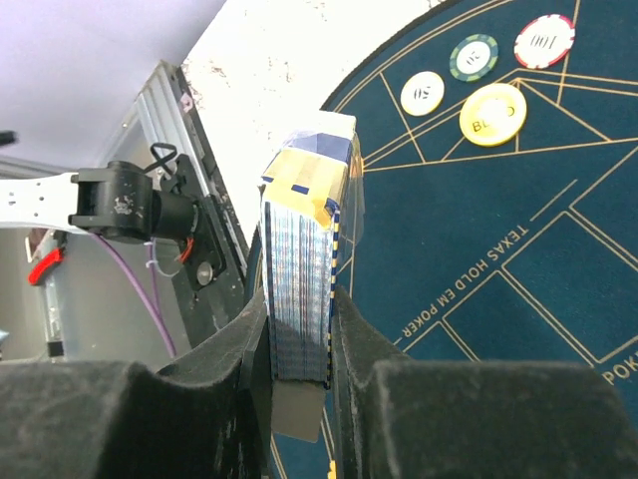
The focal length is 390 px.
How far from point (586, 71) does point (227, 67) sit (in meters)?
0.431

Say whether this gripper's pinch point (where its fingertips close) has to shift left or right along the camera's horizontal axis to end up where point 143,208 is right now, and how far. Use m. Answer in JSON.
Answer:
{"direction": "left", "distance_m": 0.199}

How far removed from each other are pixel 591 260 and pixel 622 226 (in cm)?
2.9

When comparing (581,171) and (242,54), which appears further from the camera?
(242,54)

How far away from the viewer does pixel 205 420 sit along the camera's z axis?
0.058 metres

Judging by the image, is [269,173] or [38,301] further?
[38,301]

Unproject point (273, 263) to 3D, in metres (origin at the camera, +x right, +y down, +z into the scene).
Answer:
(-0.013, 0.006, 0.101)

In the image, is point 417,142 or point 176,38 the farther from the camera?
point 176,38

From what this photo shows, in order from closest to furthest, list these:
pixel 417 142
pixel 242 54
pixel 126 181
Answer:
1. pixel 417 142
2. pixel 126 181
3. pixel 242 54

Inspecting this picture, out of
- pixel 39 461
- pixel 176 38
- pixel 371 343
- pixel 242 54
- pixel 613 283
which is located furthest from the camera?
pixel 176 38

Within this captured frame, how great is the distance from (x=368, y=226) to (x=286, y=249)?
28.3 cm

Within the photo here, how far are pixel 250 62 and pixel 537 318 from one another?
0.447 meters

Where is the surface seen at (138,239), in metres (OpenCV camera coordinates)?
(-0.216, -0.004, 0.457)

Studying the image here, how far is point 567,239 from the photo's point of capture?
27.6 cm

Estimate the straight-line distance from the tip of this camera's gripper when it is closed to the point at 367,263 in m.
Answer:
0.229

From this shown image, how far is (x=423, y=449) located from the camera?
32mm

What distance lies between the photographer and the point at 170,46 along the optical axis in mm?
633

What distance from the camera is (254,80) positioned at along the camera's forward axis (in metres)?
0.503

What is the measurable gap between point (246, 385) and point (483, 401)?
63 millimetres

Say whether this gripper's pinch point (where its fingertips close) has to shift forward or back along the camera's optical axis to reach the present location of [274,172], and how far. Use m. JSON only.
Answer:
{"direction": "back", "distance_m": 0.051}

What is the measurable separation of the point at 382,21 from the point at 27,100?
0.570 m

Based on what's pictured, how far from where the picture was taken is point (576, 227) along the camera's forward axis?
0.898 feet

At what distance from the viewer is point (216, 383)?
0.064m

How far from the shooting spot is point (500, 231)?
0.303 m

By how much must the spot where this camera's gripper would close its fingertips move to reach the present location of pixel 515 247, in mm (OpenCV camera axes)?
(153, -15, 147)

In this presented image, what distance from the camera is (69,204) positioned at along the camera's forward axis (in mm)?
417

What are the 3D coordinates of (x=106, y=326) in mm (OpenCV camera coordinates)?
(-376, 147, 674)
